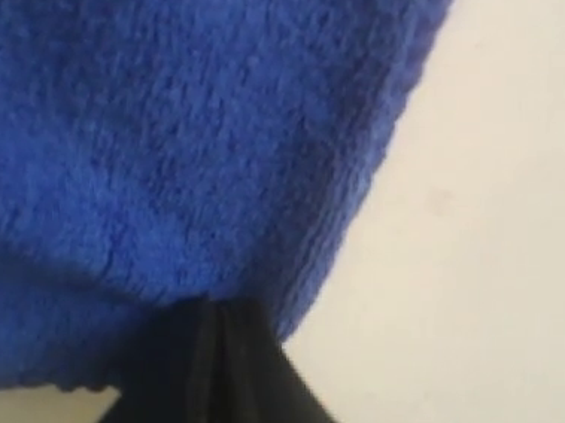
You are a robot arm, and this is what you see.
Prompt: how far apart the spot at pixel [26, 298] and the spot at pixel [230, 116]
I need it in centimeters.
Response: 4.0 centimeters.

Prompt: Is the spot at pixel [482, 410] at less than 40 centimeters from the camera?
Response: Yes.

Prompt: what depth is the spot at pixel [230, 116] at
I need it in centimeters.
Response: 10.6 centimeters.

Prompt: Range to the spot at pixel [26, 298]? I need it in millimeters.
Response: 107 millimeters.

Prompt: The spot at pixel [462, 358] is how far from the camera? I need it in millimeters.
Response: 170 millimeters.

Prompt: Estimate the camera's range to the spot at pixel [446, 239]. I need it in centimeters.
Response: 14.3 centimeters.

